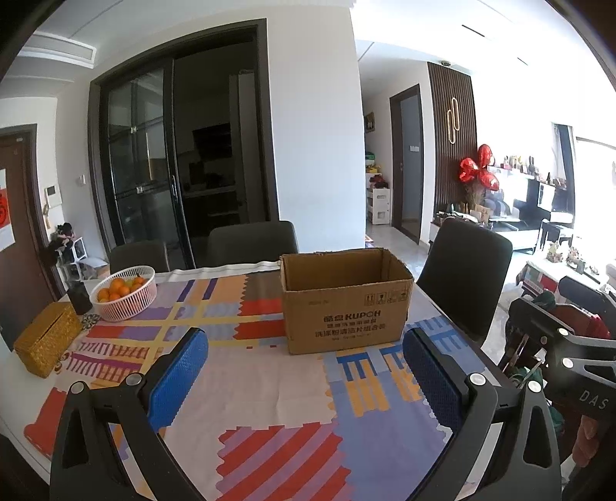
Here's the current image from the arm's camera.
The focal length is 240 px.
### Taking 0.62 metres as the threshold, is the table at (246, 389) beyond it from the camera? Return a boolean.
False

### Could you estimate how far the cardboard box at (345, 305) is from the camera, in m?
About 0.385 metres.

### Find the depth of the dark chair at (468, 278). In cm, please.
About 72.8 centimetres.

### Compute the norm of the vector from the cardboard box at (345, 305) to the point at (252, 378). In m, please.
About 0.212 metres.

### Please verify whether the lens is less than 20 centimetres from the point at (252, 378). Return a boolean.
False

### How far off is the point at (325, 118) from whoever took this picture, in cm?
About 130.8 centimetres.

